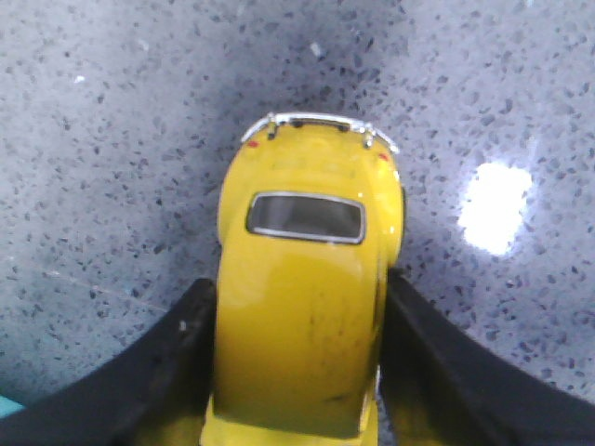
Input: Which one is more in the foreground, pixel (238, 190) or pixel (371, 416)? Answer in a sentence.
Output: The nearer one is pixel (371, 416).
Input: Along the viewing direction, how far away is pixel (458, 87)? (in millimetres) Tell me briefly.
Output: Approximately 114 millimetres.
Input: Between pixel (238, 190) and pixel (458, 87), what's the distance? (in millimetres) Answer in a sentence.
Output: I get 61 millimetres.
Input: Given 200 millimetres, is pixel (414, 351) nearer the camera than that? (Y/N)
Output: Y
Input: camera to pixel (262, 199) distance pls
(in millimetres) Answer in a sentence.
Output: I'd say 88 millimetres.
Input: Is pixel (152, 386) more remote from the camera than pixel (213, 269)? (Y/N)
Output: N
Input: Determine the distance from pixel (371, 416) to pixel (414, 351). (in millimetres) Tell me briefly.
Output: Looks like 13 millimetres.
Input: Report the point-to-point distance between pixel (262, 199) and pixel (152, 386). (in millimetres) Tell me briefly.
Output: Approximately 39 millimetres.
